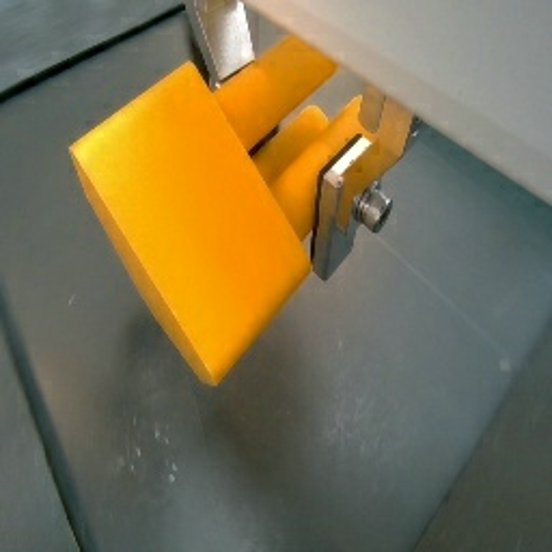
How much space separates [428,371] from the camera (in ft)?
0.716

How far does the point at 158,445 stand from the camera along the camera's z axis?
8.02 inches

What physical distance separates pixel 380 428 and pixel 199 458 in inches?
4.33

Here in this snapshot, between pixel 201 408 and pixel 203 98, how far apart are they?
151mm

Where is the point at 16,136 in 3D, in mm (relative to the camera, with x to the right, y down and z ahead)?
(-265, -109, 349)

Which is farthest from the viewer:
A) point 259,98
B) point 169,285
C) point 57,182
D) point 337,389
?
point 57,182

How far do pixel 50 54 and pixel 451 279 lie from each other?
0.462 m

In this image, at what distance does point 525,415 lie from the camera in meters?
0.186

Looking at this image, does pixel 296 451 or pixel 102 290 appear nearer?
pixel 296 451

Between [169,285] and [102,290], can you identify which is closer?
[169,285]

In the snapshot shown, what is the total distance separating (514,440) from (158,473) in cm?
19.9

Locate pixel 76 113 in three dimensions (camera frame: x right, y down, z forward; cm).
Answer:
(-21.0, -13.3, 36.3)

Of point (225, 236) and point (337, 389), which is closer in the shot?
point (225, 236)

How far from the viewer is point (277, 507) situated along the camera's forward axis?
0.612ft

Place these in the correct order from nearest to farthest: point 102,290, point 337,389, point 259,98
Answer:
point 259,98, point 337,389, point 102,290

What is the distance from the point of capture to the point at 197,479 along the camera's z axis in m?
0.195

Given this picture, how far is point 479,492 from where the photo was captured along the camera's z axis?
6.67 inches

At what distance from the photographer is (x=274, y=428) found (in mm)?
206

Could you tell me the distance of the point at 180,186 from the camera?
0.334 ft

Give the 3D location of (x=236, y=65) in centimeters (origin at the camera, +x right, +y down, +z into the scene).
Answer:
(-1.4, -6.5, 13.8)

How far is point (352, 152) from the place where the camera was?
112mm

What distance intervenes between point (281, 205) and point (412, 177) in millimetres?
224

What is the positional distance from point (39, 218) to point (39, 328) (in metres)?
0.090
